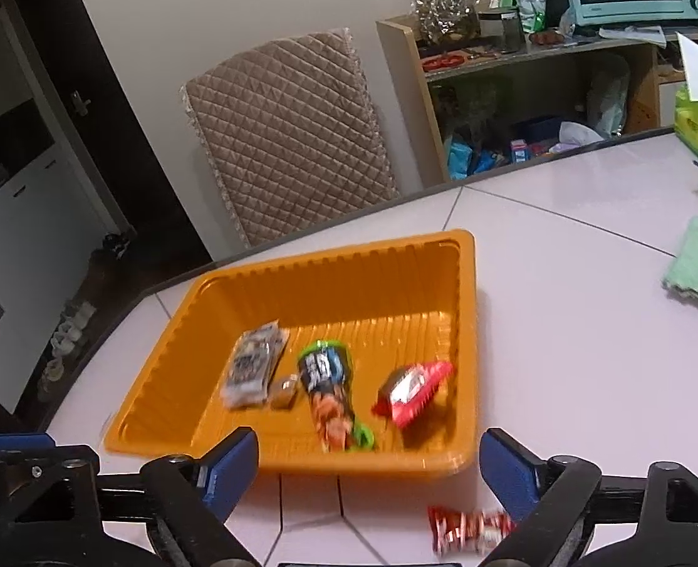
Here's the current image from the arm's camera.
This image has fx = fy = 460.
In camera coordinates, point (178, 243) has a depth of 2644mm.
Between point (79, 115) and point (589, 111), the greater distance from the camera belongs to point (79, 115).
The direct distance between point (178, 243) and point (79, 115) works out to 1216mm.
